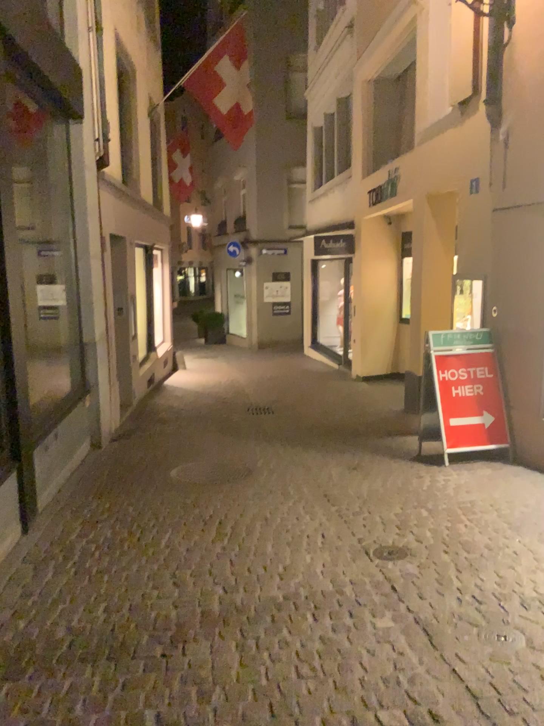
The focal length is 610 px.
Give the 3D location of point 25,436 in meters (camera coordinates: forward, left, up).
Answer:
(3.78, 1.53, -0.51)

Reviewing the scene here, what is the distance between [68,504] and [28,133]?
256 centimetres

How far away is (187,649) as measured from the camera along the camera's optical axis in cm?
259

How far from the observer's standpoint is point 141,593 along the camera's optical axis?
309 centimetres

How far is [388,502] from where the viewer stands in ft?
14.5

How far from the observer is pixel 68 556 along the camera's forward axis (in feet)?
11.6

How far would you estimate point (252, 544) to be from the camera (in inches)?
146

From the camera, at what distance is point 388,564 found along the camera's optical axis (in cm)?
341

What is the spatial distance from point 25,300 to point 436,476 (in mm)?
3391

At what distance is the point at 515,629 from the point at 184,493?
264cm

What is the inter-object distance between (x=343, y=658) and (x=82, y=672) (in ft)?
3.48

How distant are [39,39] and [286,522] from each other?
375 centimetres

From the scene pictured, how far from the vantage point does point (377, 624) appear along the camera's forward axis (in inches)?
110

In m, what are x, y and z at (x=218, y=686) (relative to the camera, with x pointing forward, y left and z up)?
(2.35, 0.20, -1.28)

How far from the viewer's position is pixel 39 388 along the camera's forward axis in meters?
4.67

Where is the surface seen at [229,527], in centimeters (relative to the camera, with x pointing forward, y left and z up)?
(400, 27, -114)

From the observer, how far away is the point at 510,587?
3.09 m
